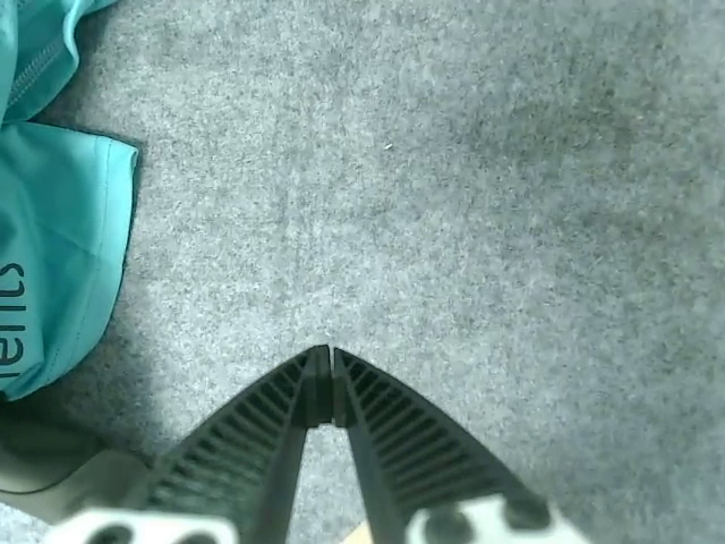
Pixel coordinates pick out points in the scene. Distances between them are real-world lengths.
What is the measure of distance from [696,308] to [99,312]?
0.798 feet

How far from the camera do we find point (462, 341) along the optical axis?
0.21 m

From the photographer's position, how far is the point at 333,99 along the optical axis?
195 mm

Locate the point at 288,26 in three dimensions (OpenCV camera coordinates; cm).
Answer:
(-2.3, -8.7, 18.8)

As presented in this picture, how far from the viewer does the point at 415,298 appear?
0.20 meters

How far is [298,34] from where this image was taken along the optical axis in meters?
0.19

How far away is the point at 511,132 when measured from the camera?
0.628 feet

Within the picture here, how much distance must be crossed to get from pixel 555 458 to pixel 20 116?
25.1 cm

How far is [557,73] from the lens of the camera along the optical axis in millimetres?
189

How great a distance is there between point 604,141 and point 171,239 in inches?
6.83

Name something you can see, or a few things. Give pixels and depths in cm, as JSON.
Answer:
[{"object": "teal shirt", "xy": [51, 251], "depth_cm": 20.3}]

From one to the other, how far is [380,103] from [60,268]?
5.52 inches

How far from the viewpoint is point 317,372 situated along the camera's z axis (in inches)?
4.76

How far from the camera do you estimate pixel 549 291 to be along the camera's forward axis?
0.21 metres

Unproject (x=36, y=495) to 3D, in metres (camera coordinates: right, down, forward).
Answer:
(-0.106, 0.077, 0.173)
